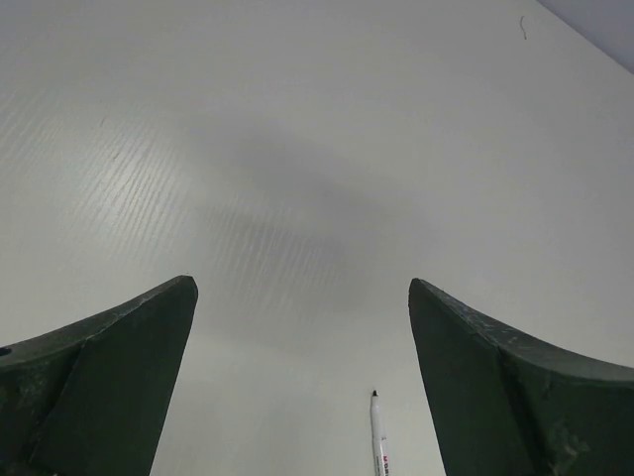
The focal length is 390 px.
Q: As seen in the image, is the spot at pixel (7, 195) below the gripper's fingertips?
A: No.
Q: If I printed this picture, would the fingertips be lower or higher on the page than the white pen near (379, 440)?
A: In the picture, the fingertips appear higher than the white pen near (379, 440).
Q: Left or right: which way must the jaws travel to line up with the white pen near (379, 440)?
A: Right, no doubt.
